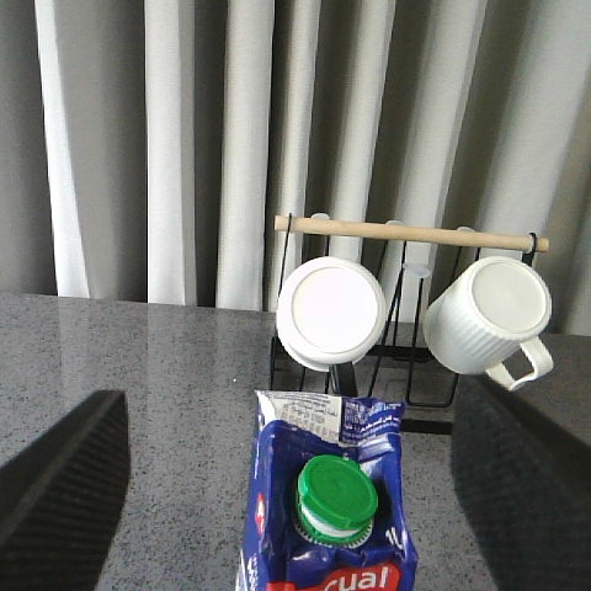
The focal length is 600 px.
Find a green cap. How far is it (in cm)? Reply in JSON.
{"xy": [336, 496], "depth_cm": 22.0}
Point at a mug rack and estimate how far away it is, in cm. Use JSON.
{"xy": [404, 353], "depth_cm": 66.2}
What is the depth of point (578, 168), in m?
0.712
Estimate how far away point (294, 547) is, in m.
0.216
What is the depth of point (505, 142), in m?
0.671
